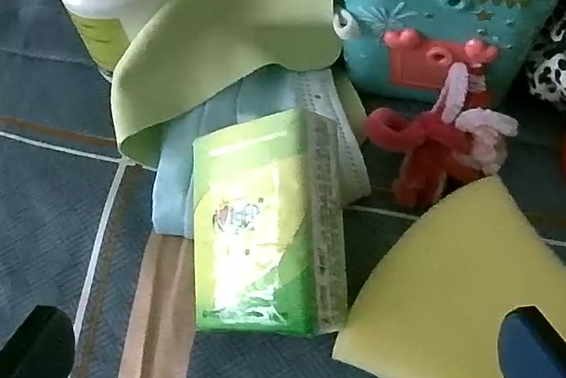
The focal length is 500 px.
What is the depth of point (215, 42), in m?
0.177
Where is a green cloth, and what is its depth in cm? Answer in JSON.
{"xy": [256, 6], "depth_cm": 18.0}
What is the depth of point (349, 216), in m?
0.182
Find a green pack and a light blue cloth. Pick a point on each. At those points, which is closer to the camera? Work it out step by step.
Green pack: pixel (266, 197), depth: about 14.3 cm
Light blue cloth: pixel (266, 90), depth: about 18.3 cm
Depths: 14.3 < 18.3
Closer: green pack
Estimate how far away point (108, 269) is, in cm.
17.5
